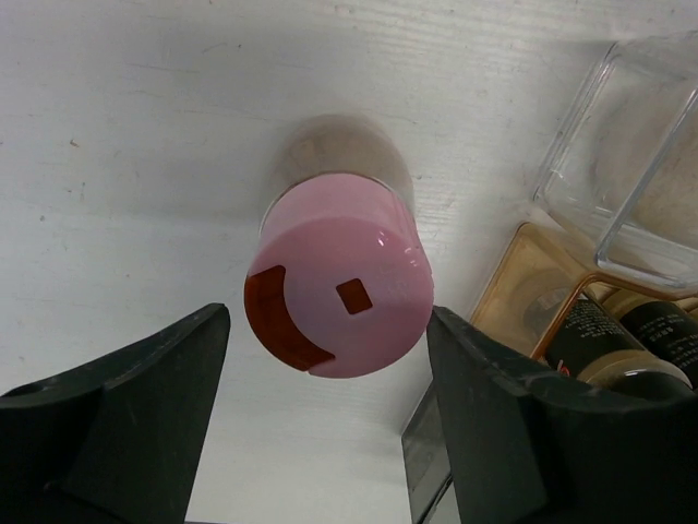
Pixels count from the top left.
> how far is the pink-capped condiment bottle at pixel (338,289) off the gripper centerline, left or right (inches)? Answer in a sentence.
The sideways correction needed to align the end effector with the pink-capped condiment bottle is 0.2 inches to the right.
